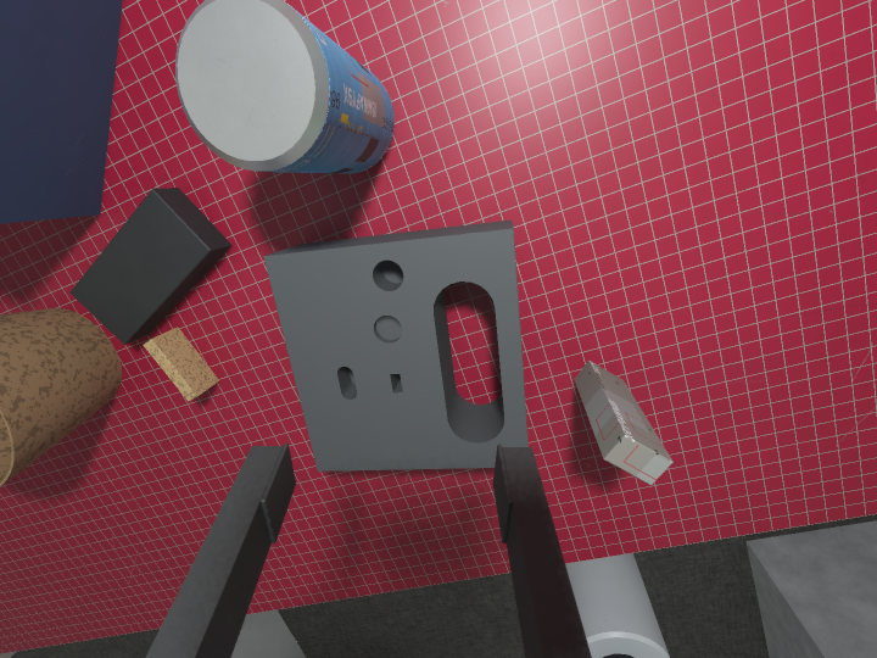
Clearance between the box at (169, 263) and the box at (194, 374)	0.011 m
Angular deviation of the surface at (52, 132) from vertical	0 deg
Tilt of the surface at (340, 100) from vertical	0 deg
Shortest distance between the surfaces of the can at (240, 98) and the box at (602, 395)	0.203 m
